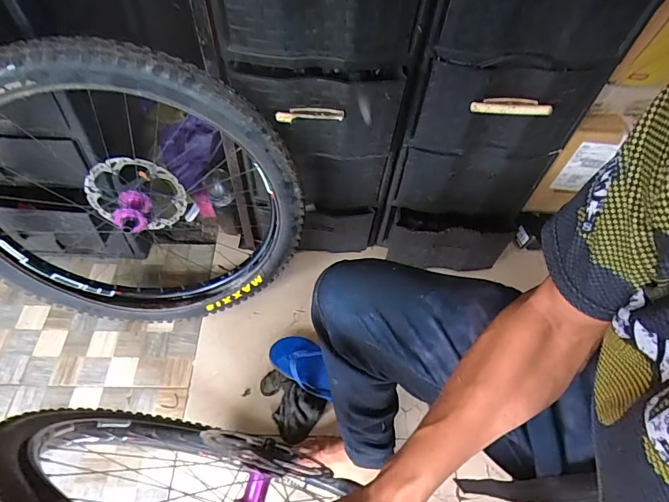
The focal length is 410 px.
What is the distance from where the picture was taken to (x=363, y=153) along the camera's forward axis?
2.697 ft

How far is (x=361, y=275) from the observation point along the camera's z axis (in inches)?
20.74

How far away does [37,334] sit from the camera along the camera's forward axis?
1028 millimetres

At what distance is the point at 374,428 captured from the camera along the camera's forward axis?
2.252ft

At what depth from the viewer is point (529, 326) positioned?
0.386m

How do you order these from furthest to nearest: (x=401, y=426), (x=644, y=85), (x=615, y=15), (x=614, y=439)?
(x=401, y=426), (x=644, y=85), (x=615, y=15), (x=614, y=439)

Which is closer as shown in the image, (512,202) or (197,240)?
(512,202)

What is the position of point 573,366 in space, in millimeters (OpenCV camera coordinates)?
(224, 107, 400)

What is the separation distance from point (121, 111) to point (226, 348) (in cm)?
59.9

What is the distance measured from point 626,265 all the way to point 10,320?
1.293 metres

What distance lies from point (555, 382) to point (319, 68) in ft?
1.935

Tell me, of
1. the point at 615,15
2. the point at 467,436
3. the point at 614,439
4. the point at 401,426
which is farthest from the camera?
the point at 401,426

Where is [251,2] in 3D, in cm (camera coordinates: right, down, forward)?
(-14.3, -42.8, 67.8)

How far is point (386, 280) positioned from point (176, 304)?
0.703m

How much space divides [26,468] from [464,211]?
93.1cm

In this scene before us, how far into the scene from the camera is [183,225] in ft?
4.162

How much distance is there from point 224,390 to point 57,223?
541 millimetres

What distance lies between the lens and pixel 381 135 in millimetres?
792

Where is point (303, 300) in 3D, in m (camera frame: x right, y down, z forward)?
(-0.084, 0.130, 1.101)

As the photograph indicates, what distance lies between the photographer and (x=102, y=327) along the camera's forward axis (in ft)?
3.447

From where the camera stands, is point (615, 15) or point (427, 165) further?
point (427, 165)

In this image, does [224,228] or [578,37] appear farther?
[224,228]

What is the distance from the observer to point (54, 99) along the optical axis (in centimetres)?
74.2
